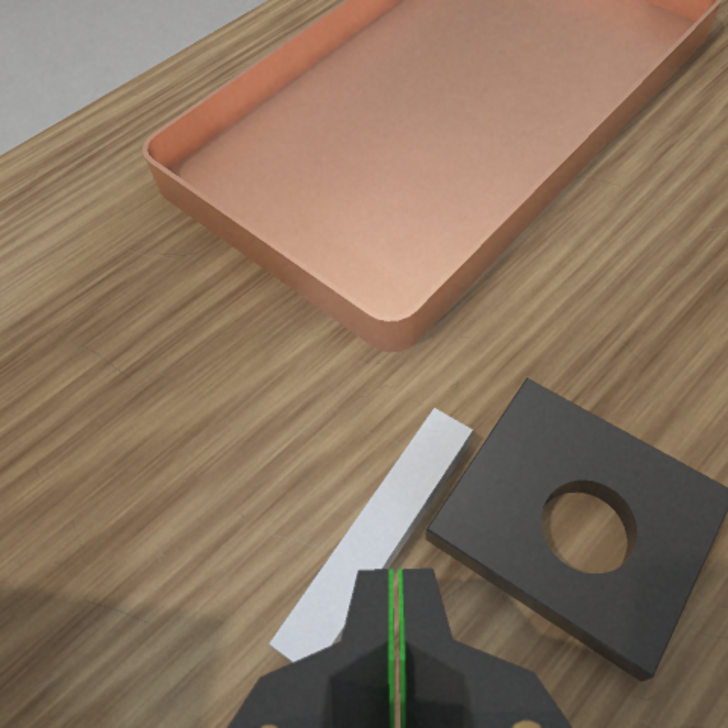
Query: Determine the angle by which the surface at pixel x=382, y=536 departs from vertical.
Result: 90 degrees
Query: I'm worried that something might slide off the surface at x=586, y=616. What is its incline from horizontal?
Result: 0 degrees
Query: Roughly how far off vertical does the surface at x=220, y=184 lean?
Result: 90 degrees
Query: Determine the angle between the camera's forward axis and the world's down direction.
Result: 30 degrees
